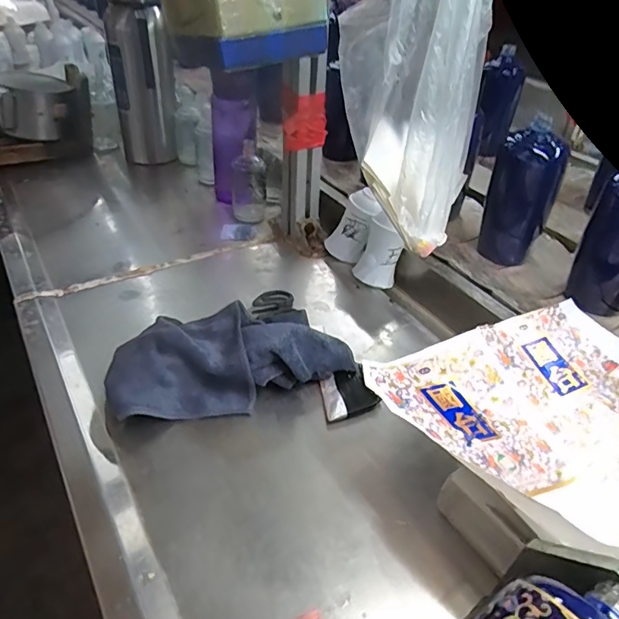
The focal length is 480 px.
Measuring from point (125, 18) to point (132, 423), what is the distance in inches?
27.35

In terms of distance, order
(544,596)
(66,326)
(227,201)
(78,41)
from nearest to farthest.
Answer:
(544,596) < (66,326) < (227,201) < (78,41)

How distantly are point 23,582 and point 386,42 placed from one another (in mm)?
1090

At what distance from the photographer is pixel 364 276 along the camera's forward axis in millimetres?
655

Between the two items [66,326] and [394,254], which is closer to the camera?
[66,326]

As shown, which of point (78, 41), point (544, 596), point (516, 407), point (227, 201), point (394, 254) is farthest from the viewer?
point (78, 41)

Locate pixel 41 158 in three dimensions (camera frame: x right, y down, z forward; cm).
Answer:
(-50.2, -28.2, 90.1)

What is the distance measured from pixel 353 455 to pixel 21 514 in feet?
2.95

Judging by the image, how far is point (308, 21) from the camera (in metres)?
0.51

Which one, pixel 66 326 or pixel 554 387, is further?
pixel 66 326

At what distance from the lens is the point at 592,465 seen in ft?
1.31

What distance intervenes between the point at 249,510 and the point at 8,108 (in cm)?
81.8

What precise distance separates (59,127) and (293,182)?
1.692ft

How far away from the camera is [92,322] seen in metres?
0.57

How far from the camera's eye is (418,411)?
15.10 inches

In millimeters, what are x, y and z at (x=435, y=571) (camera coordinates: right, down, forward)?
(96, 200, 368)

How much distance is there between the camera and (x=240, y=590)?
34.5cm

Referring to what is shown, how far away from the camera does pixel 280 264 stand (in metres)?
0.71

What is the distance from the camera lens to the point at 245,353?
0.47 metres

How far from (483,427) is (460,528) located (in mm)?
82

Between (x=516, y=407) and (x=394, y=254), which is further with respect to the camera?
(x=394, y=254)

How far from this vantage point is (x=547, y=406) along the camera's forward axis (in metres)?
0.44

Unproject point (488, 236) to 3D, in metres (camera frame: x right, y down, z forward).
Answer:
(0.251, -0.103, 0.674)
